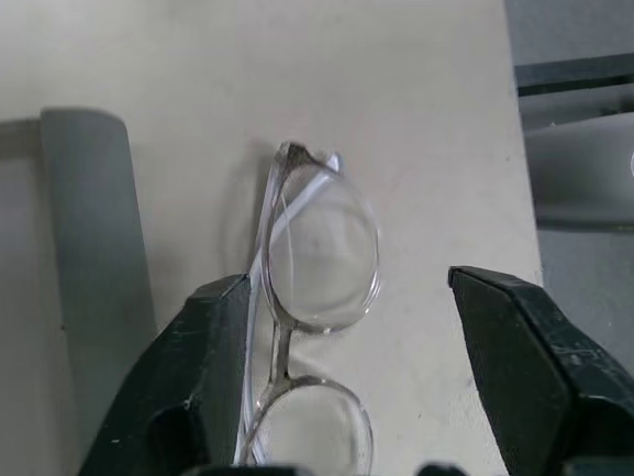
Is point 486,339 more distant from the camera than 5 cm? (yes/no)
Yes
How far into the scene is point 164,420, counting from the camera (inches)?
Somewhere near 2.4 in.
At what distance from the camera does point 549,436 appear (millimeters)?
66 mm or so.
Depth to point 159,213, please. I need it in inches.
5.6 in or so.
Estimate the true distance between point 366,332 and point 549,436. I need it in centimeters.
Close to 8.3 cm.
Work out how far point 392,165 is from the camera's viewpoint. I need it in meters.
Maybe 0.154 m.
